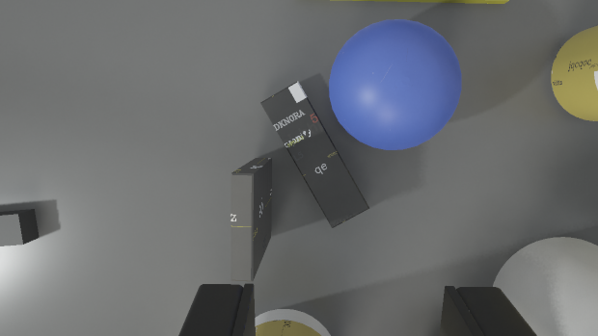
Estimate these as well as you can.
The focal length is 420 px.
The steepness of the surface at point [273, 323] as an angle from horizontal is 89°.
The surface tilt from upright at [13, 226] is 90°.
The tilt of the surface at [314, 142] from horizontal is 0°.
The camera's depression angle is 83°.
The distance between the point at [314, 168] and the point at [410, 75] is 8 centimetres.
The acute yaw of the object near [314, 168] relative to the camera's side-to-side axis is 60°.
